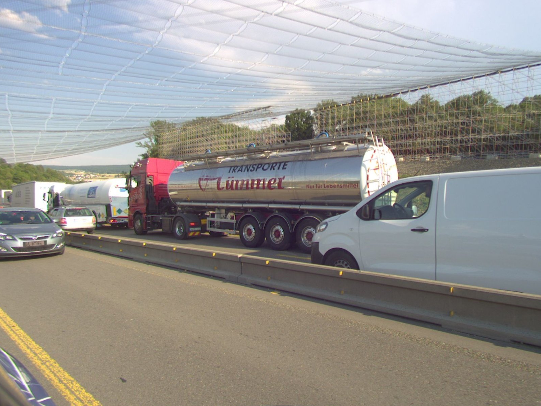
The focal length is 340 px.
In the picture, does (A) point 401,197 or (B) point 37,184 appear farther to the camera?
(B) point 37,184

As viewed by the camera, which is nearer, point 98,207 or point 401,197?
point 401,197

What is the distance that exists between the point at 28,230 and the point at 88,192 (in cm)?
1355

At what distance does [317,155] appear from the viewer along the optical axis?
414 inches

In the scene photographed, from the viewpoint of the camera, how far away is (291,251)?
10515 millimetres

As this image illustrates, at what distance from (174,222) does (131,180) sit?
15.7 ft

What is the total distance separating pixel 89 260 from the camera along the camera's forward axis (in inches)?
377

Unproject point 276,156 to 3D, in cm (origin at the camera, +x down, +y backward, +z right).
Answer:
(-160, -1183, 23)

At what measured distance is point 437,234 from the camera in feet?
14.6

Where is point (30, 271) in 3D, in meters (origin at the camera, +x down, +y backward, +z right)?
(1.52, -7.88, -5.44)

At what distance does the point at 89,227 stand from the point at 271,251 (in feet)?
36.1

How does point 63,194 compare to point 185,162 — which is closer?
point 185,162

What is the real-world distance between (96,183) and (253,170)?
16.0 m

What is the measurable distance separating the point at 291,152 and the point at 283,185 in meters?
1.34

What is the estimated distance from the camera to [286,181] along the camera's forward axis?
1070 centimetres

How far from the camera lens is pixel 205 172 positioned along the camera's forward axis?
13684mm

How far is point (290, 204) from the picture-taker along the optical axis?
36.3 ft

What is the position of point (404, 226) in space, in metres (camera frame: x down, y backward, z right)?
(0.33, -4.77, 1.93)

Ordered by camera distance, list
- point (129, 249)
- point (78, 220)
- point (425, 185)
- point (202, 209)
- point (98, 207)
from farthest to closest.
point (98, 207) → point (78, 220) → point (202, 209) → point (129, 249) → point (425, 185)

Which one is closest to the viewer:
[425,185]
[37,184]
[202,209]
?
[425,185]

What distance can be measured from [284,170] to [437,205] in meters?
6.52

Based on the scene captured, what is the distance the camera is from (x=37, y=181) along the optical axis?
3403cm

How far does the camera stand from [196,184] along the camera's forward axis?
45.9 ft
